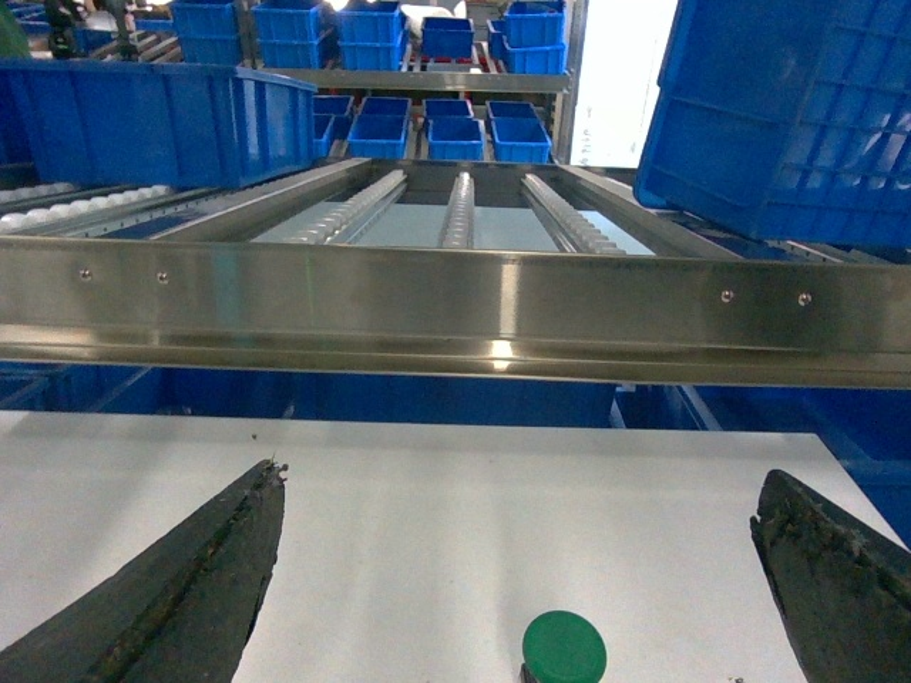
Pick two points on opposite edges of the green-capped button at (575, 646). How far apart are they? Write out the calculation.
Real span ≈ 3.9 cm
Opposite edges: (523, 646), (605, 646)
Span in pixels = 605 - 523 = 82 px
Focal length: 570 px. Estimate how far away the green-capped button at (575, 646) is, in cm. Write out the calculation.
Depth = focal length · real span / span in pixels = 570 · 3.9 / 82 = 27.1 cm
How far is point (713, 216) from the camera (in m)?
0.529
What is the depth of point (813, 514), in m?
0.086
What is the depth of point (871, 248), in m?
0.519
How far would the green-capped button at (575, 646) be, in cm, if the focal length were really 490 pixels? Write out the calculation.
Depth = focal length · real span / span in pixels = 490 · 3.9 / 82 = 23.3 cm
